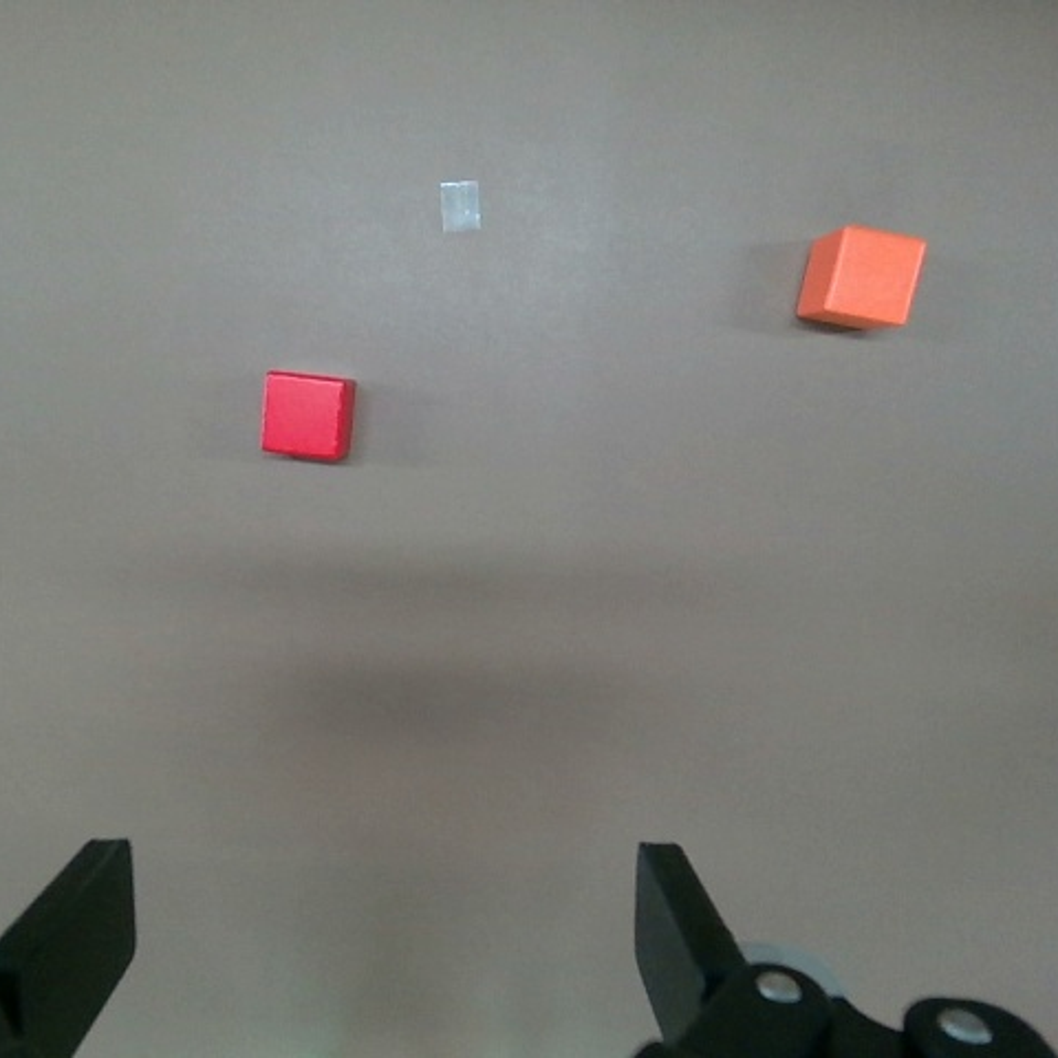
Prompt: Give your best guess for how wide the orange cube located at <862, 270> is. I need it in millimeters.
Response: 61

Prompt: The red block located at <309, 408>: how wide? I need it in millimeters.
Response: 53

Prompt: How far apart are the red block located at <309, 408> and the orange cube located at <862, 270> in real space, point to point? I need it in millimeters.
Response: 332

